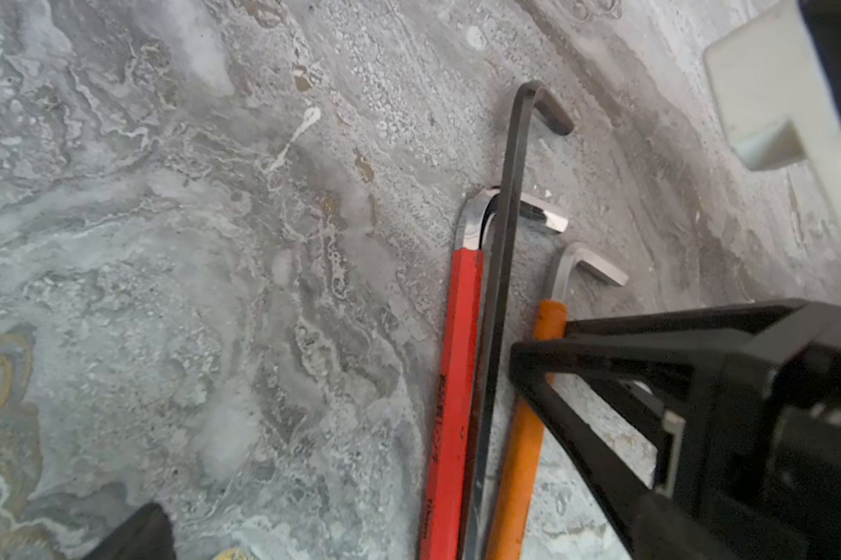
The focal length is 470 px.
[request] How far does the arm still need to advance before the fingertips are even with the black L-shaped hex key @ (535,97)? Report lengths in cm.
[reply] 14.6
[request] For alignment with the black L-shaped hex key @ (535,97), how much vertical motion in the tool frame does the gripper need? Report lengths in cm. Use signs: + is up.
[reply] 5.3
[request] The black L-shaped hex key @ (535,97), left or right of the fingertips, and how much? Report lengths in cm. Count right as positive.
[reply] 5.9
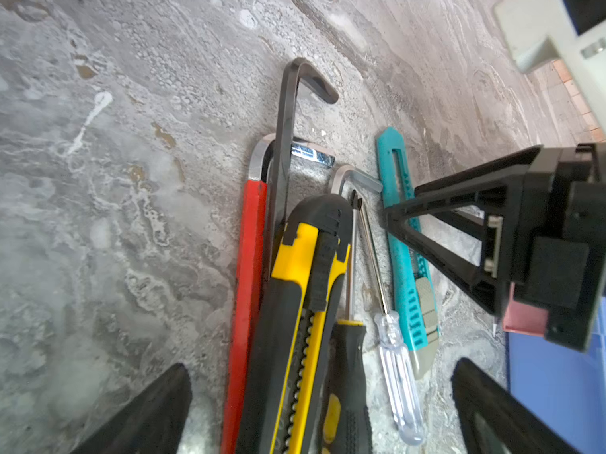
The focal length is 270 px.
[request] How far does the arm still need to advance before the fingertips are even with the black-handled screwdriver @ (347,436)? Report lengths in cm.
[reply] 1.0
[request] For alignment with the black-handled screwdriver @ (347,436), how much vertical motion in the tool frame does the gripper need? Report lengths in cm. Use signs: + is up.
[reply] -5.5
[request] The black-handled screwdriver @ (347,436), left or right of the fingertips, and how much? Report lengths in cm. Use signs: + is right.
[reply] 1.3
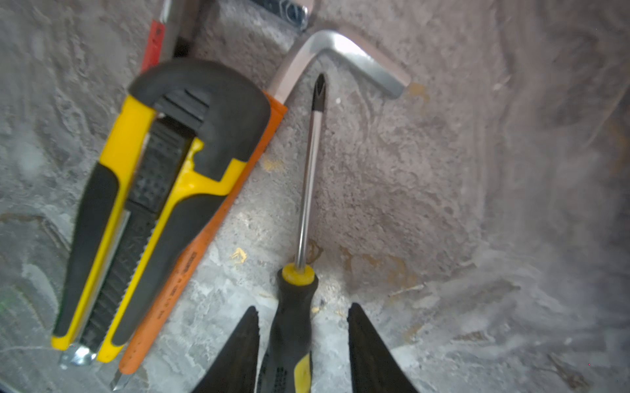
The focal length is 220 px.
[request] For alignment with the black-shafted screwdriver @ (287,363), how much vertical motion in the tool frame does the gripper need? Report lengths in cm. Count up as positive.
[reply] -1.6
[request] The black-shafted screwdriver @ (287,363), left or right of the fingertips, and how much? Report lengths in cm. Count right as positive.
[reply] -0.4
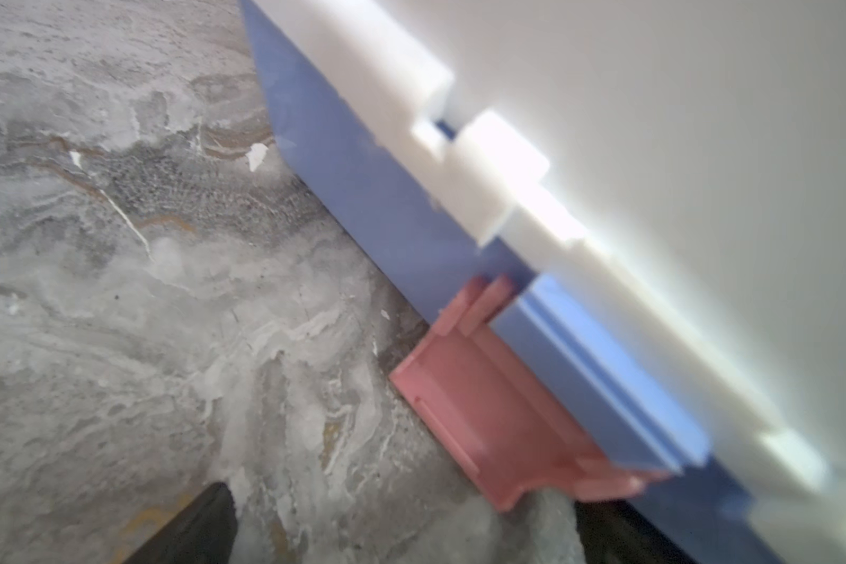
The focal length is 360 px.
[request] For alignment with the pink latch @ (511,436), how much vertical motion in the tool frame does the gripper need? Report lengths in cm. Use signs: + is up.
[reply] 1.8
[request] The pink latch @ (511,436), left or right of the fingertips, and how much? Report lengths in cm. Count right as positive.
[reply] 2.8
